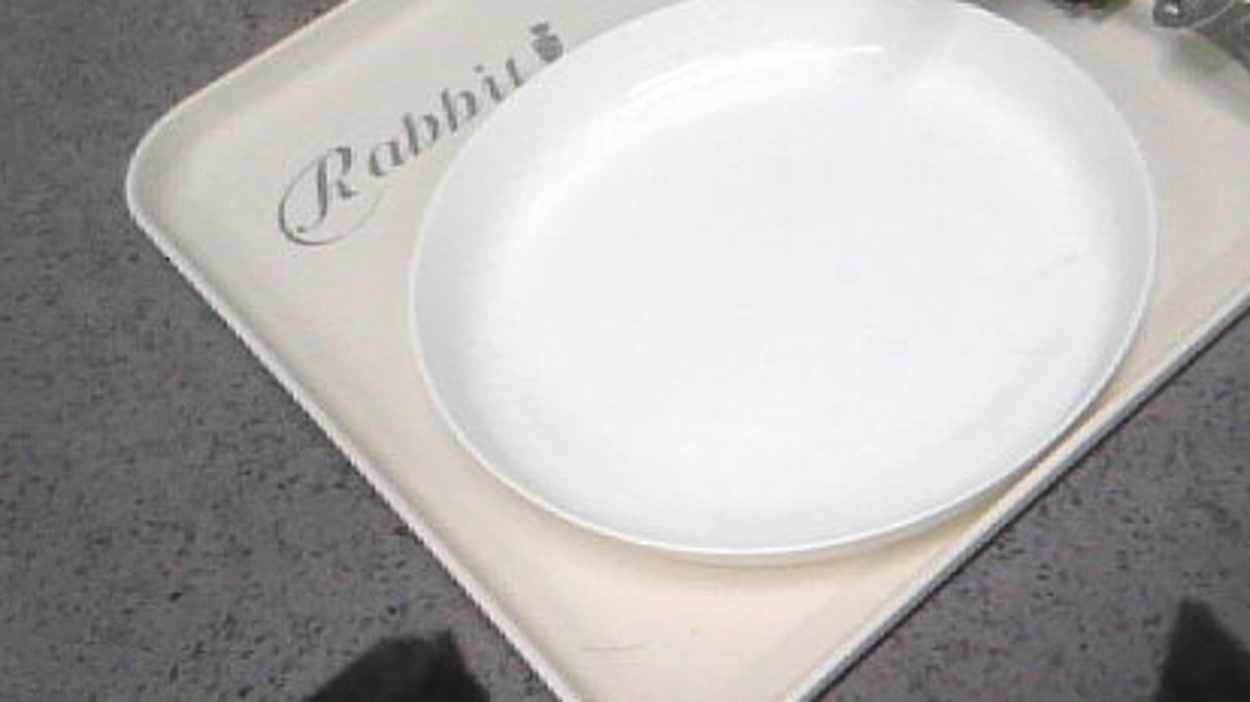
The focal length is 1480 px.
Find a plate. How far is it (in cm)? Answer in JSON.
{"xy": [788, 264], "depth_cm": 37.9}
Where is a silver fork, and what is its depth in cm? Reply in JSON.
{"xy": [1206, 4], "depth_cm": 41.8}
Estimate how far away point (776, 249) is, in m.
0.383
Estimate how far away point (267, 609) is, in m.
0.345
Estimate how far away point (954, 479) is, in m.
0.332
